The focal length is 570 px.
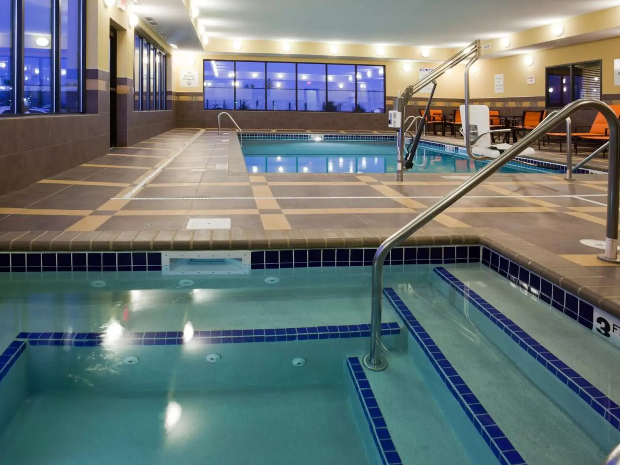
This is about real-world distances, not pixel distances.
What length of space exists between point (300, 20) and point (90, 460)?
1105 centimetres

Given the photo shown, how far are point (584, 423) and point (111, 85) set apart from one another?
8.16 m

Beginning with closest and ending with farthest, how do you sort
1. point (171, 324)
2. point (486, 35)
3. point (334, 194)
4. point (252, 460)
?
point (252, 460), point (171, 324), point (334, 194), point (486, 35)

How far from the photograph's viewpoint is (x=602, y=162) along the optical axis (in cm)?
743

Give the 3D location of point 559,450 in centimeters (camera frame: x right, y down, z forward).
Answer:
(60, 53, 145)

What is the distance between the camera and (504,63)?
47.4 ft

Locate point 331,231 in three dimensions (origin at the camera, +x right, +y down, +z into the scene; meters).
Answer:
(0.11, -0.01, 3.05)

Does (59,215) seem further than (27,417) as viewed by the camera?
Yes

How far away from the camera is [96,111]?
6.77 m

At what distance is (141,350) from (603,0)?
31.6 ft

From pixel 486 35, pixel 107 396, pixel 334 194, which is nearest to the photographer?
pixel 107 396

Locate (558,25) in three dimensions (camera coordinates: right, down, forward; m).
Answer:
(4.65, -3.88, 11.03)

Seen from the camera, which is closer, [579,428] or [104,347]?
[579,428]

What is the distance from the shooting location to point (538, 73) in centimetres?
1303

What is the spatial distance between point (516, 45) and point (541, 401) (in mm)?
12339

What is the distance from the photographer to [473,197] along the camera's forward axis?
4497 millimetres

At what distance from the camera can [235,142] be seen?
1024 centimetres

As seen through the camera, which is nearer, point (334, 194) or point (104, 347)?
point (104, 347)

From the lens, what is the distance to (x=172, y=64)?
15157 millimetres

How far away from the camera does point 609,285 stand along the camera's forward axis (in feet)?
7.17

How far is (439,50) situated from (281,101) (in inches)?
181

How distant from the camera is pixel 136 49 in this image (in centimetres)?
1008

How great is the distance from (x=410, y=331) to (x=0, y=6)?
13.5 feet
